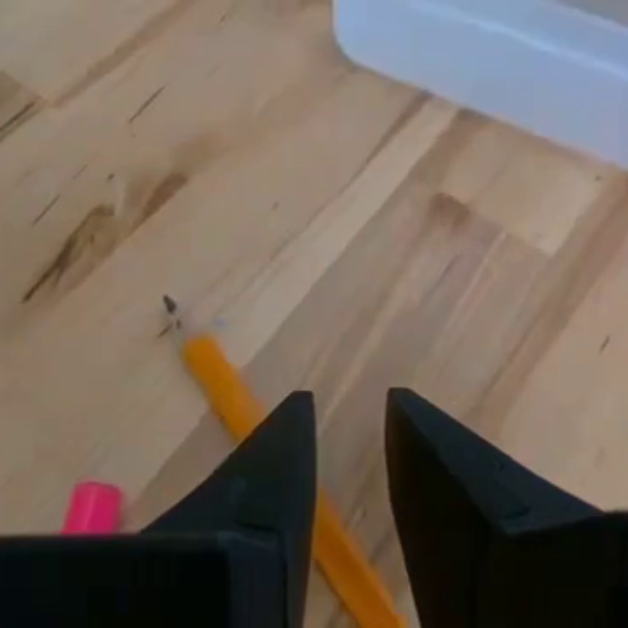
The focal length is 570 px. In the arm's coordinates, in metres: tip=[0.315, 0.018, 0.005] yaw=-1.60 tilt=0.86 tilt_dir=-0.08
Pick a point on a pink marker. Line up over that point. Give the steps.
Pink marker: pixel (89, 506)
Spot straight below the gripper: (337, 432)
Gap right in the picture ≈ -0.048 m
Gap up in the picture ≈ -0.016 m
Picture right, in the arm's axes = (cos(yaw), sin(yaw)) = (cos(-1.60), sin(-1.60)) = (-0.029, -1.000)
Picture up, in the arm's axes = (-sin(yaw), cos(yaw)) = (1.000, -0.029)
Move = gap right × picture right + gap up × picture up = -0.048 × (-0.029, -1.000) + (-0.016) × (1.000, -0.029) = (-0.015, 0.048) m
Target = tip + move = (0.315, 0.018) + (-0.015, 0.048) = (0.300, 0.066) m
Distance to move = √((-0.015)² + 0.048²) = 0.050 m
Already lined up (within 0.02 m)? 0.050 ≥ 0.02, so no
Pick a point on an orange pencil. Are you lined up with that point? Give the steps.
Orange pencil: pixel (246, 410)
Spot straight below the gripper: (337, 432)
Gap right in the picture ≈ -0.019 m
Gap up in the picture ≈ 0.003 m
Picture right, in the arm's axes = (cos(yaw), sin(yaw)) = (cos(-1.60), sin(-1.60)) = (-0.029, -1.000)
Picture up, in the arm's axes = (-sin(yaw), cos(yaw)) = (1.000, -0.029)
Move = gap right × picture right + gap up × picture up = -0.019 × (-0.029, -1.000) + 0.003 × (1.000, -0.029) = (0.004, 0.019) m
Target = tip + move = (0.315, 0.018) + (0.004, 0.019) = (0.319, 0.037) m
Distance to move = √(0.004² + 0.019²) = 0.019 m
Lined up (within 0.02 m)? 0.019 < 0.02, so yes
